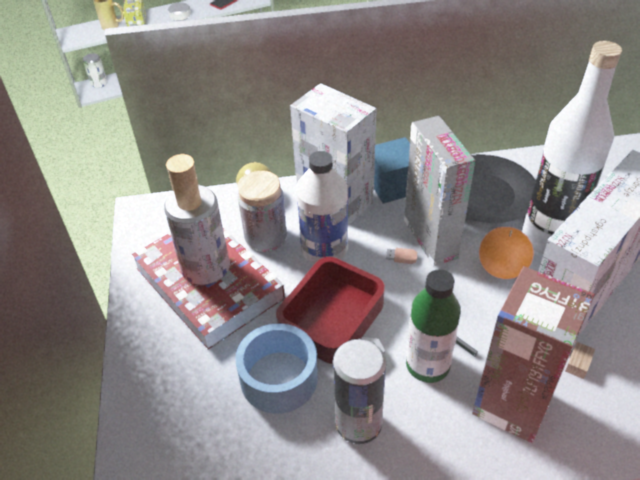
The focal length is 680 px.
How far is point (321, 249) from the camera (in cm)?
92.7
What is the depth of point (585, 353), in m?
0.815
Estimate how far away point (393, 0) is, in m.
1.243
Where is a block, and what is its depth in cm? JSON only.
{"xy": [580, 360], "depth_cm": 80.9}
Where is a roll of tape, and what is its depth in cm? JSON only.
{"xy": [266, 346], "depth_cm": 83.6}
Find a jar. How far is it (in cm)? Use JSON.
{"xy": [262, 211], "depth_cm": 90.4}
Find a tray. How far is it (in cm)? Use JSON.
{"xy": [333, 305], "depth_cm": 89.6}
